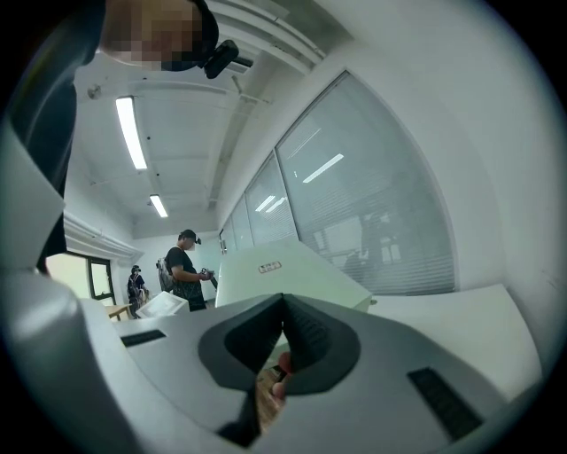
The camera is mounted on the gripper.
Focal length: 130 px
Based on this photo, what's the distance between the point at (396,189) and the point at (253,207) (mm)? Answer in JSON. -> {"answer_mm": 1775}
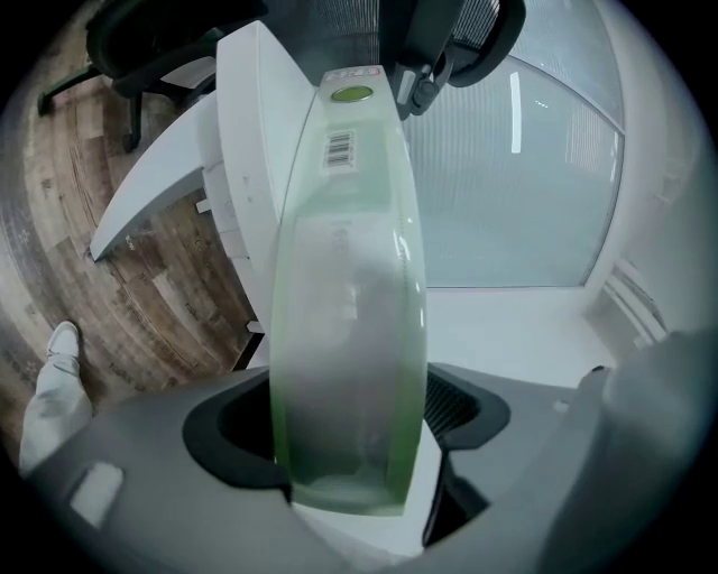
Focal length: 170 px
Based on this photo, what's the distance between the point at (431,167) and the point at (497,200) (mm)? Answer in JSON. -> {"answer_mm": 319}
